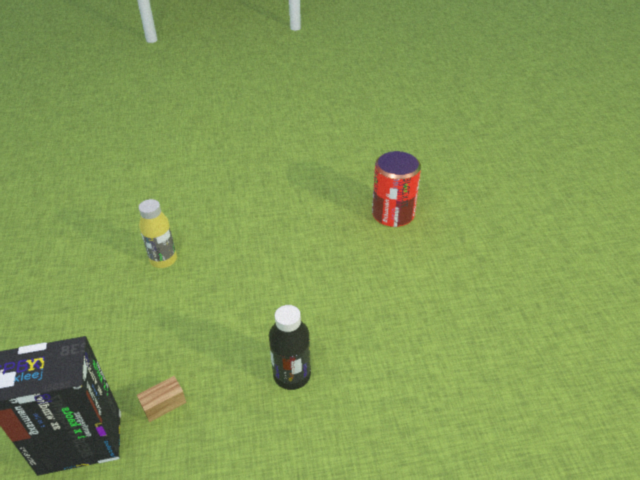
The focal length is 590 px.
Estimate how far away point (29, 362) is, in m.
0.62
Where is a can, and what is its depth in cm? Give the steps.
Position in the image: (395, 188)
Opposite edges: (392, 226), (399, 151)
Size in pixels = sqrt((399 - 392)**2 + (226 - 151)**2) = 75 px
Physical size ~ 12.6 cm
Depth = focal length * physical size / size in pixels = 590 * 12.6 / 75 = 99.1 cm
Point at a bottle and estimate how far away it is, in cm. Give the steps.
Position in the image: (290, 349)
Opposite edges: (270, 348), (309, 346)
Size in pixels = sqrt((309 - 270)**2 + (348 - 346)**2) = 39 px
Physical size ~ 4.8 cm
Depth = focal length * physical size / size in pixels = 590 * 4.8 / 39 = 72.6 cm
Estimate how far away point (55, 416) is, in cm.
62.5
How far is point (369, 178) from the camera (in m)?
1.10
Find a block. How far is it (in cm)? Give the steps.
Position in the image: (161, 398)
Opposite edges: (142, 408), (181, 389)
Size in pixels = sqrt((181 - 142)**2 + (408 - 389)**2) = 43 px
Physical size ~ 5.2 cm
Depth = focal length * physical size / size in pixels = 590 * 5.2 / 43 = 71.3 cm
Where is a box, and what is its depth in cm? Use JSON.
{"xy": [58, 406], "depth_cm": 61.4}
